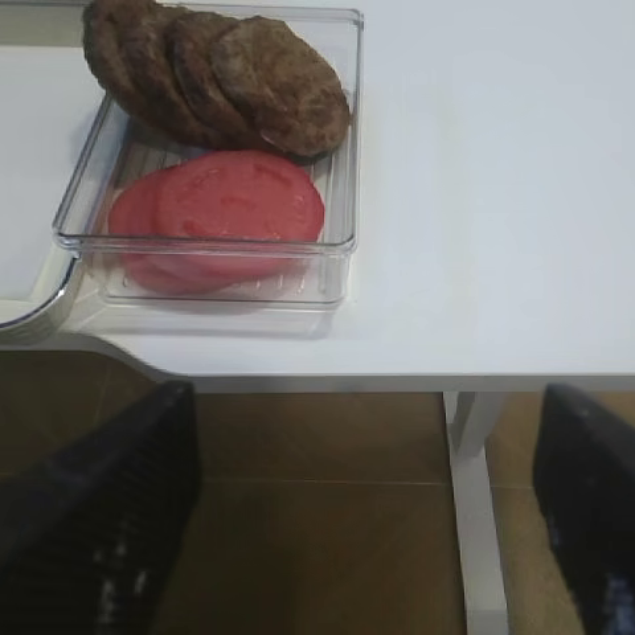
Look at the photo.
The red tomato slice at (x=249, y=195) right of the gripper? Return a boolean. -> false
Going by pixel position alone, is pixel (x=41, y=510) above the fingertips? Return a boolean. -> False.
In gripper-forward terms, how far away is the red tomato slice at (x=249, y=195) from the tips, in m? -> Roughly 0.22 m ahead of the tips.
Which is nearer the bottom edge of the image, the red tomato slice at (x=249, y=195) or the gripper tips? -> The gripper tips are closer to the bottom edge than the red tomato slice at (x=249, y=195).
